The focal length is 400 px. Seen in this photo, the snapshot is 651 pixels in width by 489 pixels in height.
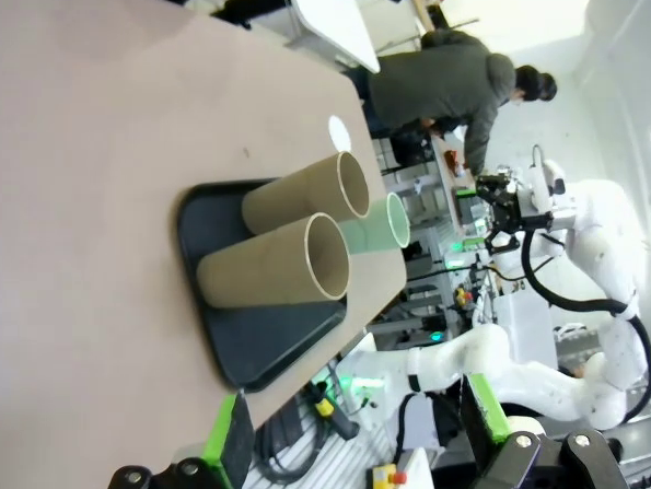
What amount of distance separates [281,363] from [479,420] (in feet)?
1.36

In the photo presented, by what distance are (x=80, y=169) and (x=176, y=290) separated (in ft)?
0.52

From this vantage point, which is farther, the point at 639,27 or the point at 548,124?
the point at 548,124

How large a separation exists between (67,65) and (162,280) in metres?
0.25

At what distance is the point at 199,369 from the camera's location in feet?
1.29

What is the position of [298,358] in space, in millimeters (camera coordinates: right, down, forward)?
(-37, 153, 520)

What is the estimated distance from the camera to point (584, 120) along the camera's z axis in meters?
3.98

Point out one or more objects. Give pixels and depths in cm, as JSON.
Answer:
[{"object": "cups", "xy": [281, 264], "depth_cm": 34.6}]

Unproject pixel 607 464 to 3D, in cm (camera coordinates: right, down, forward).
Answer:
(6.8, 5.3, 6.8)

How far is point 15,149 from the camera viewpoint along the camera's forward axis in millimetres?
265

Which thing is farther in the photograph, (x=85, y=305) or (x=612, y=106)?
(x=612, y=106)

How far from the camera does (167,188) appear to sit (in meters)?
0.41

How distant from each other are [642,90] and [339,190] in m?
4.04

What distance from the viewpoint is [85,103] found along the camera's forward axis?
0.33 metres

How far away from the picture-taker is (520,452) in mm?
80

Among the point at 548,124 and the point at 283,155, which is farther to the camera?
the point at 548,124

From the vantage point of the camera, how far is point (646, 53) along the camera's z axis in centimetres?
245.6

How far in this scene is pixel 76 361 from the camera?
279 millimetres
